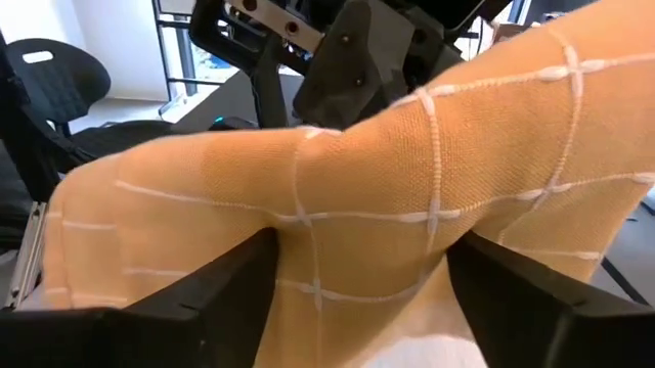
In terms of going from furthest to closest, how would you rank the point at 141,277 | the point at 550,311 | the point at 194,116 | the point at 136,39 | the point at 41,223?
the point at 136,39 → the point at 194,116 → the point at 41,223 → the point at 141,277 → the point at 550,311

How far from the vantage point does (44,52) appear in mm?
1292

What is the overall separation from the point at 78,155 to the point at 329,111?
485 millimetres

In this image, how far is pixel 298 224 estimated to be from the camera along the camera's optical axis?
99 millimetres

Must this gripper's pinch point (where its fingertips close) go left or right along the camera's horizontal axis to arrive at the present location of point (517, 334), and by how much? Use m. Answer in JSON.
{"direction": "right", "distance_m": 0.030}

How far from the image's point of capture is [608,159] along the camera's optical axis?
0.296 feet

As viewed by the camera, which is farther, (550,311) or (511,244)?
(511,244)

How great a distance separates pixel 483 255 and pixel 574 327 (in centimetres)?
2.8

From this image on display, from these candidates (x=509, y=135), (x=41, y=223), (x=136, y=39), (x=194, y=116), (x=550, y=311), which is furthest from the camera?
(x=136, y=39)

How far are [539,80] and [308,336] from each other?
4.13 inches

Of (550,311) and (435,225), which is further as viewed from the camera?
(435,225)

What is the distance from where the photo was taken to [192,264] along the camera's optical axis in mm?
112

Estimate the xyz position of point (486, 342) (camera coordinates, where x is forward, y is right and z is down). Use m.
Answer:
(0.083, 0.039, 0.040)

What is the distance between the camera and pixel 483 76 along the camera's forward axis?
0.088m

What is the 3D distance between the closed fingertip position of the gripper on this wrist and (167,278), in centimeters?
6.8

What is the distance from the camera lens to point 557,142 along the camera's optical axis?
8.7 centimetres

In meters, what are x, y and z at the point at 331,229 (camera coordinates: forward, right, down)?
(0.097, 0.000, 0.013)

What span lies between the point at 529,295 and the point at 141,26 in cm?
351.8

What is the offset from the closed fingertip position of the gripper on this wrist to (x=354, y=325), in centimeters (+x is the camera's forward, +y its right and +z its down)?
(0.2, -0.3, 2.8)

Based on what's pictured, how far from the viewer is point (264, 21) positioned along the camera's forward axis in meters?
0.147

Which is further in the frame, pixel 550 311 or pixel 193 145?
pixel 193 145

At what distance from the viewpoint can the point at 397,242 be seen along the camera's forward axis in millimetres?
95

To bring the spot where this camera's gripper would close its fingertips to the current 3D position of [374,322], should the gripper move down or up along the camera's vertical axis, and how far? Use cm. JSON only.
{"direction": "down", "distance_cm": 2.7}

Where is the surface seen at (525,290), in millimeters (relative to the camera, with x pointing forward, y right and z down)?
(69, 40, 22)

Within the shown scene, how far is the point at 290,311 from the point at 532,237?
8.1cm

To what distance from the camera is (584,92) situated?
84 mm
